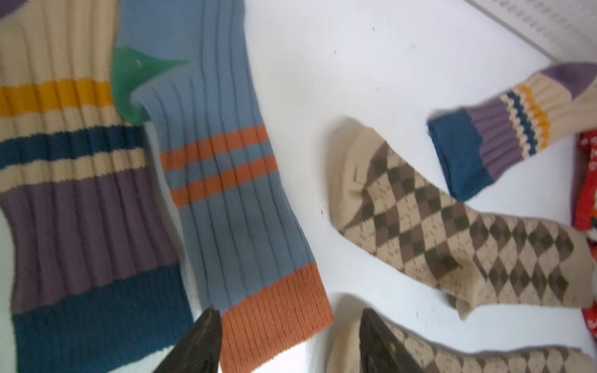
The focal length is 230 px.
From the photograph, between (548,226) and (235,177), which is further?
(548,226)

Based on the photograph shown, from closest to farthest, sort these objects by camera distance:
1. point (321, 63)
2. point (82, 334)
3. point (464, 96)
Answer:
point (82, 334) < point (321, 63) < point (464, 96)

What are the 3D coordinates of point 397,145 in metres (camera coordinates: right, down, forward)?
(0.081, -0.031, 0.194)

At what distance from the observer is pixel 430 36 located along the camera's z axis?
0.215m

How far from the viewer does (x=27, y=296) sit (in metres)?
0.106

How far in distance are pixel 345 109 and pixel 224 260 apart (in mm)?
132

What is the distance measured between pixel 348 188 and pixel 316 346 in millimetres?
104

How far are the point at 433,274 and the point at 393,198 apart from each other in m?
0.064

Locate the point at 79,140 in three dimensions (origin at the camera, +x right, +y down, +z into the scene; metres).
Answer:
(-0.114, -0.022, 0.117)

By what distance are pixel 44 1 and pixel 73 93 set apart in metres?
0.047

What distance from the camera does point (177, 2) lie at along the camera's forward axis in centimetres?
14.0

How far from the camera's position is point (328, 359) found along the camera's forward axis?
6.34 inches

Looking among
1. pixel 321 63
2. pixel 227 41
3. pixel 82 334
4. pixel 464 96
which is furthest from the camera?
pixel 464 96

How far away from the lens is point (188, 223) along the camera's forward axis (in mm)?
130

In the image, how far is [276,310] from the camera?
14.6cm

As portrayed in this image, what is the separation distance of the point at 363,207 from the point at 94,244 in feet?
0.519

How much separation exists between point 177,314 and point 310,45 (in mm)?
186

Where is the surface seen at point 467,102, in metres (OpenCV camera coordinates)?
(0.157, -0.073, 0.225)

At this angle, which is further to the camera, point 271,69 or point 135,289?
point 271,69

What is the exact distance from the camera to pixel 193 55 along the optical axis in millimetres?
141

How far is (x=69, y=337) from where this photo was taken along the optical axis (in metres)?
0.110

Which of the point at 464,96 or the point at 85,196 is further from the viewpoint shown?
the point at 464,96

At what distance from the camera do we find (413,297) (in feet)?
0.618
